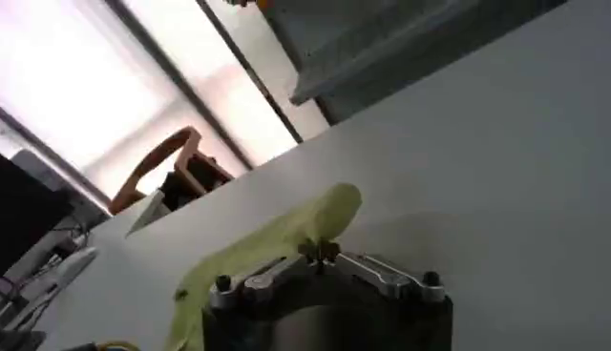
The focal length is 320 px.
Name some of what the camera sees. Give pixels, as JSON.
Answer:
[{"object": "shirt", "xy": [277, 238]}]

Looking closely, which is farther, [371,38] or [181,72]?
[181,72]

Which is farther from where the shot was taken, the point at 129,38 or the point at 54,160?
the point at 54,160

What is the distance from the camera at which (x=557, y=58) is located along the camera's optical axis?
334 millimetres

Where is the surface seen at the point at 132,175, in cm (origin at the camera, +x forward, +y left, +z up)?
(188.9, 106.4, 3.4)

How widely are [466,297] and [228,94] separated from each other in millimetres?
1740

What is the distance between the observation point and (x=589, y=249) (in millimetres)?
187

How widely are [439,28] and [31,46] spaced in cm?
211.7

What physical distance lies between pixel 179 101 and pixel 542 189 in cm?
191.6

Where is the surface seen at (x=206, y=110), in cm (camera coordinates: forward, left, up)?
(183.5, 59.7, 41.6)

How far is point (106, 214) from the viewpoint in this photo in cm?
243.4

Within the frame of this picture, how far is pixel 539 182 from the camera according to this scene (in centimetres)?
23.9

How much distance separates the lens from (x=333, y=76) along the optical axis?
1.004 m

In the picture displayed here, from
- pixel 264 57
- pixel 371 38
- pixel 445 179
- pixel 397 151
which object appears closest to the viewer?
pixel 445 179

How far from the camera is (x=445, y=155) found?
32.4cm

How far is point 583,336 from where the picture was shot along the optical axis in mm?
161

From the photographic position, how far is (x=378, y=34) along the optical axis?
3.392 feet

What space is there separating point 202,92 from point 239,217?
149.0cm
